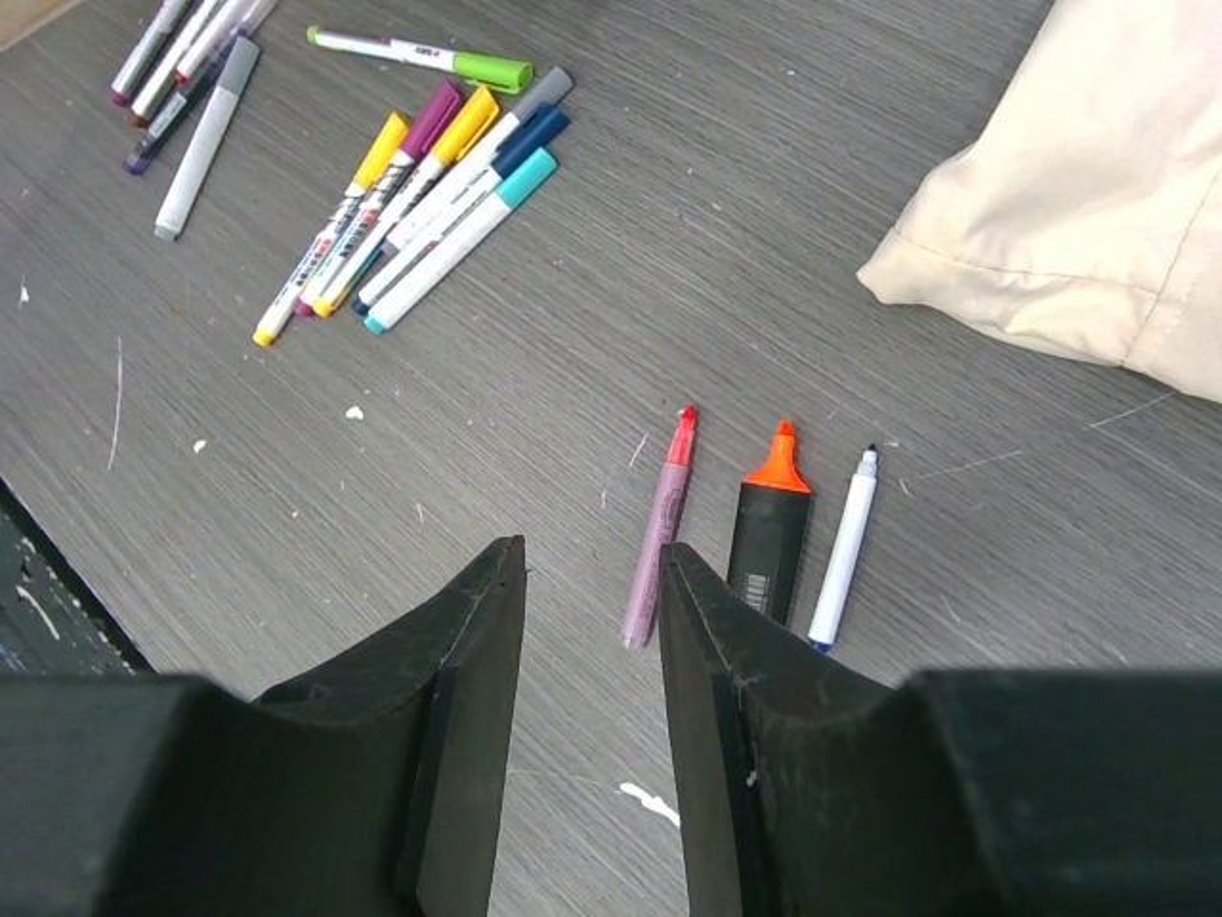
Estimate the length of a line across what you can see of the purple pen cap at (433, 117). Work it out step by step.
Real span ≈ 3.9 cm
Endpoints: (408, 153), (455, 88)
Span in the image = √((455 - 408)² + (153 - 88)²) = 80 px
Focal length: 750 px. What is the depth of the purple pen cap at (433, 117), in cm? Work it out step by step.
Distance = focal length × real span / span in the image = 750 × 3.9 / 80 = 36.6 cm
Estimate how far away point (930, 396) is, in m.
0.291
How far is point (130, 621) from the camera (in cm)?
42.7
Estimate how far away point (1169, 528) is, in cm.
26.1
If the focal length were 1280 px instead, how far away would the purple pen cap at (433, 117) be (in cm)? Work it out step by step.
Distance = focal length × real span / span in the image = 1280 × 3.9 / 80 = 62.4 cm
